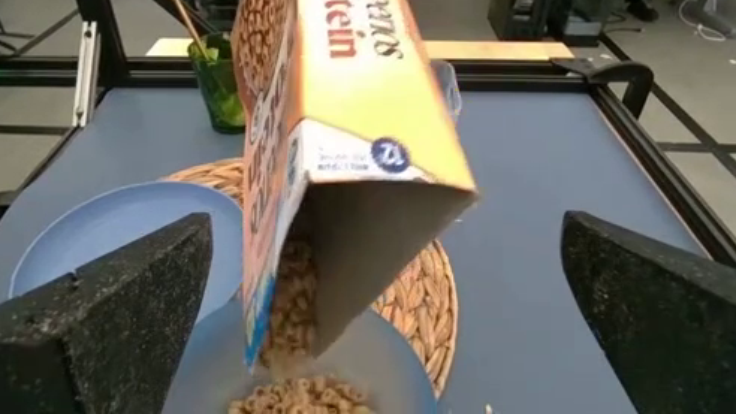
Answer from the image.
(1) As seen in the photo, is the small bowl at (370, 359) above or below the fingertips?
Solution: Below.
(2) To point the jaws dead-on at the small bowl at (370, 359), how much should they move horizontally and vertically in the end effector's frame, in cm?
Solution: 1.2 cm right, 19.2 cm down.
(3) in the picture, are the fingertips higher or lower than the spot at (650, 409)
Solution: Higher.
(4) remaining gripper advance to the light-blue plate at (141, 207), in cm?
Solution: ~32.7 cm.
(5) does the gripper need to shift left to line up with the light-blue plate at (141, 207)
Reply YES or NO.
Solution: YES.
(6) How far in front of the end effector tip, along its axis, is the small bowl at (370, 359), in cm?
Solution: ~15.9 cm.
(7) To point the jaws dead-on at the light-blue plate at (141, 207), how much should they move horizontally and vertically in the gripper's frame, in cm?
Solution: 20.3 cm left, 16.4 cm down.
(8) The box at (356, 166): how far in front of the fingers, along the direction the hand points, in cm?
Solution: ~2.9 cm.
